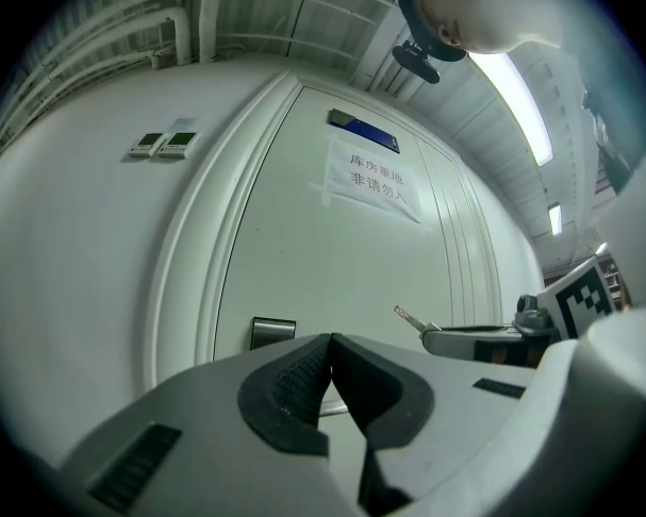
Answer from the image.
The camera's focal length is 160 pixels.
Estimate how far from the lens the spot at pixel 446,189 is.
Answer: 55.7 cm
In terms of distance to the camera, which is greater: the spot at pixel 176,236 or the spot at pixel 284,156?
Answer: the spot at pixel 284,156
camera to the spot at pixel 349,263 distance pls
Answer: 32.1 cm
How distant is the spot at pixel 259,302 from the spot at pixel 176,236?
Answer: 17.7 cm
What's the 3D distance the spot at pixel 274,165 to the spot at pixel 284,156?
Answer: 4.1 cm
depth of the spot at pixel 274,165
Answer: 33.1 cm
